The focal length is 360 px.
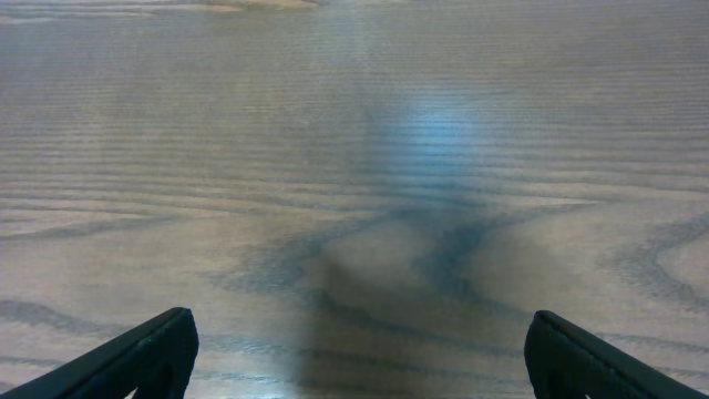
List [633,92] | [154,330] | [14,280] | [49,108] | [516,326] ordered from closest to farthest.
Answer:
[154,330], [516,326], [14,280], [633,92], [49,108]

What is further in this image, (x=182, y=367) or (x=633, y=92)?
(x=633, y=92)

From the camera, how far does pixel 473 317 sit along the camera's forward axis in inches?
7.51

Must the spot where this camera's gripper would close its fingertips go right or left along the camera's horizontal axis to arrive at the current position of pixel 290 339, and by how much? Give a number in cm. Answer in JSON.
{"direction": "left", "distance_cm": 3.4}

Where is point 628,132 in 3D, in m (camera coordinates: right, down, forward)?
(0.175, -0.043, 0.229)

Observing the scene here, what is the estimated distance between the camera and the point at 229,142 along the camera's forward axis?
0.244m

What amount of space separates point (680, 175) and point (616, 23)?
126mm

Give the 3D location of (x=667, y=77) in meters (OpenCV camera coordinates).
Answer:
(0.212, -0.084, 0.243)

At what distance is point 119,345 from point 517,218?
0.200 meters

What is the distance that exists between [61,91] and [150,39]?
0.077 m

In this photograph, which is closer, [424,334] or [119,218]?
[424,334]

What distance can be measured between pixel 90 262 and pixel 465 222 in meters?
0.228

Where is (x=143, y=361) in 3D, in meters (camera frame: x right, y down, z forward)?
(-0.044, 0.033, 0.074)

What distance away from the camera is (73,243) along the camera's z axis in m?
0.222

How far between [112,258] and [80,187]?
0.061m

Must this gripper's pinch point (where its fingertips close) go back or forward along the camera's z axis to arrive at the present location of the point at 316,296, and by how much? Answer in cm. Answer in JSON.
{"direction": "forward", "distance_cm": 10.5}

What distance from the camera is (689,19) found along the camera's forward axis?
0.262 m

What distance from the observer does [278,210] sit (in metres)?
0.222

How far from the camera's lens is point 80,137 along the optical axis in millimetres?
254

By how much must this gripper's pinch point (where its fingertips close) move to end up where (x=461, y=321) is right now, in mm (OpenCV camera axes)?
(56, 31, 95)

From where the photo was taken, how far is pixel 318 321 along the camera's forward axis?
195mm

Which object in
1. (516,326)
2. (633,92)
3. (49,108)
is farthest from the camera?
(49,108)

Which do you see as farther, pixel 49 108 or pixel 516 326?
pixel 49 108

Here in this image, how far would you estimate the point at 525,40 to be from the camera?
264mm

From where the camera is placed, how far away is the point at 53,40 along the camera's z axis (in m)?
0.295

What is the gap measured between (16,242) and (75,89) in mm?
121

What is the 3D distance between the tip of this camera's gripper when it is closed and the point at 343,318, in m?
0.104
